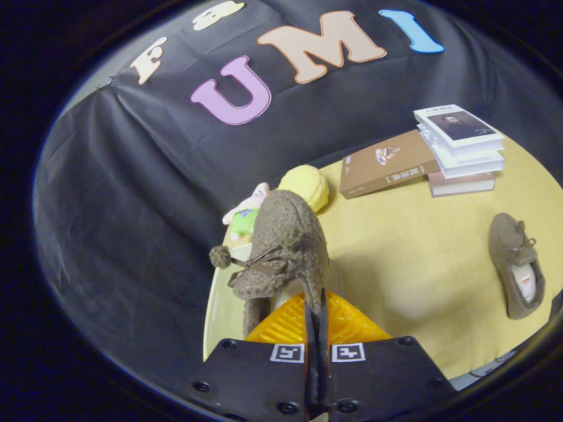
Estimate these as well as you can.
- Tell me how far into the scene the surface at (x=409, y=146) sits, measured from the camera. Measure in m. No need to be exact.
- 0.39 m
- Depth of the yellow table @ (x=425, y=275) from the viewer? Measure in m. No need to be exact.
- 0.26 m
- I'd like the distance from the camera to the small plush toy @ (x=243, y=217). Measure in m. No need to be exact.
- 0.58 m
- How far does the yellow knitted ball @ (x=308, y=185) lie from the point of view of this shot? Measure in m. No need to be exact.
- 0.49 m
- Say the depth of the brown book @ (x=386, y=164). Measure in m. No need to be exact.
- 0.42 m
